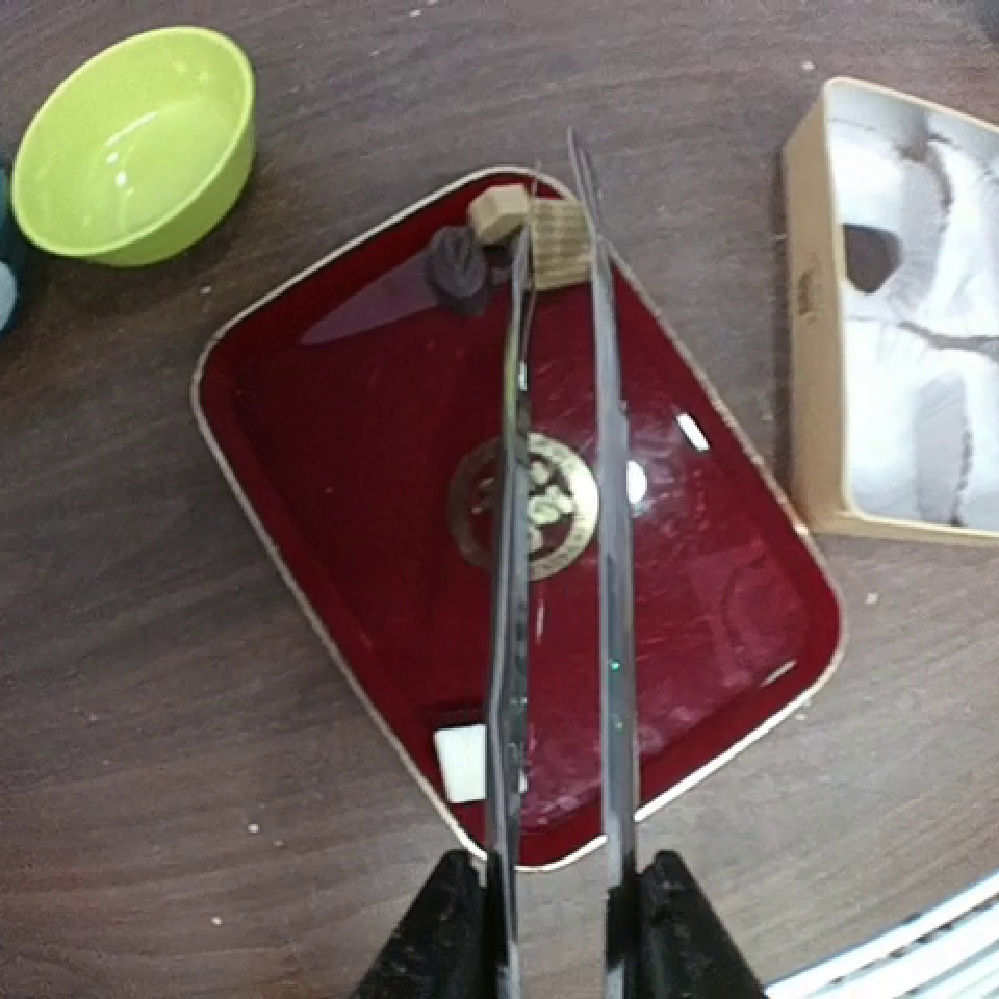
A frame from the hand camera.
Q: How far are the pincers' tips from the red tray at pixel (352, 442)? Use a full sentence.
A: The separation between the fingertips and the red tray at pixel (352, 442) measures 20 cm.
Q: The distance from the gripper fingertips to the box at pixel (935, 369) is what? Use a full sentence.
A: The separation between the fingertips and the box at pixel (935, 369) measures 26 cm.
Q: what sideways move puts the gripper in line with the small tan block at pixel (500, 209)? Use a full sentence.
A: The lateral move that lines the hand up with the small tan block at pixel (500, 209) is 2 cm left.
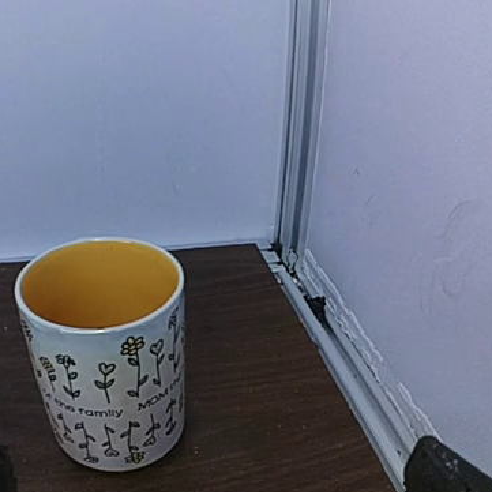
Q: How far are the pincers' tips from the flower-print mug at pixel (101, 300)? Use a full sentence.
A: The separation between the fingertips and the flower-print mug at pixel (101, 300) measures 19 cm.
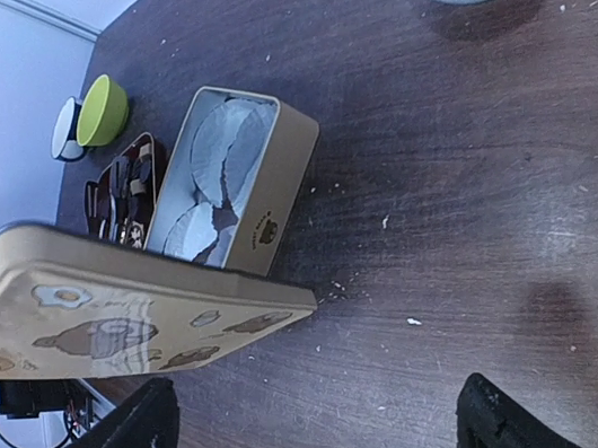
Q: How far are the pincers' tips from the box at pixel (247, 249)? Use a full sentence.
A: The separation between the fingertips and the box at pixel (247, 249) measures 19 cm.
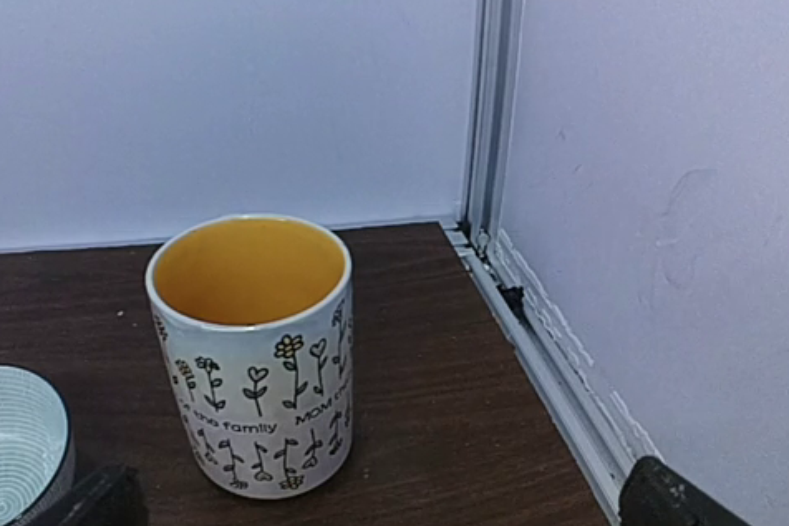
Q: How far are the pincers' tips from the flowered mug at pixel (251, 291)? Use a full sentence.
A: The separation between the fingertips and the flowered mug at pixel (251, 291) measures 19 cm.
